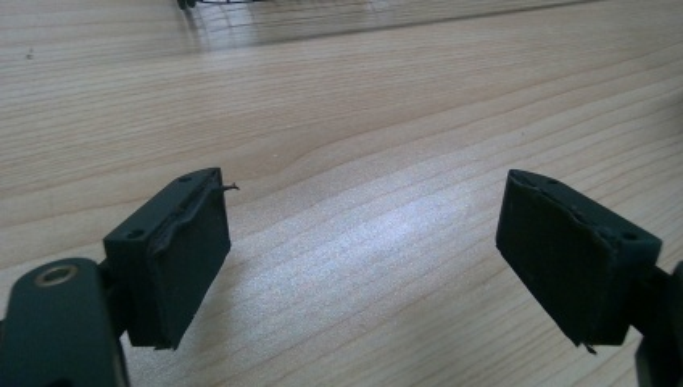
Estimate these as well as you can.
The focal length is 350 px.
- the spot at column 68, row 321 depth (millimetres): 55
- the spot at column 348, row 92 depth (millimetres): 165
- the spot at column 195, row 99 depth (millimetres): 148
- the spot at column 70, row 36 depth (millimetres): 154
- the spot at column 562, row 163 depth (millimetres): 166
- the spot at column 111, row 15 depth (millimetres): 165
